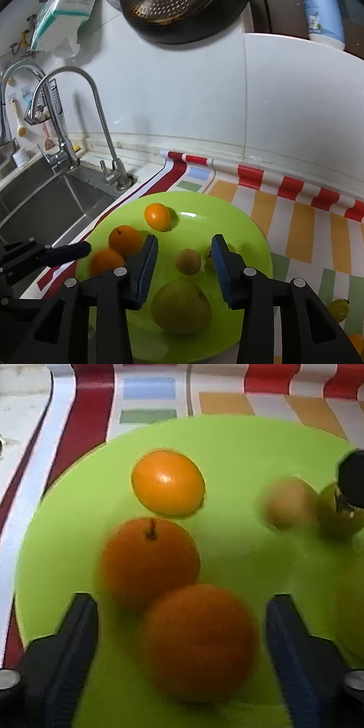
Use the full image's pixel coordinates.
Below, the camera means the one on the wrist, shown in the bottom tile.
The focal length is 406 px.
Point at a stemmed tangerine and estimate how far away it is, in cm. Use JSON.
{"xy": [149, 560], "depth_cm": 14.9}
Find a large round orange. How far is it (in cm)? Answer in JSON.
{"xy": [198, 643], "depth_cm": 11.9}
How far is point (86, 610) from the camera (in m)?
0.110
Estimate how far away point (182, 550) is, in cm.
15.7
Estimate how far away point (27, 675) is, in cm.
8.1
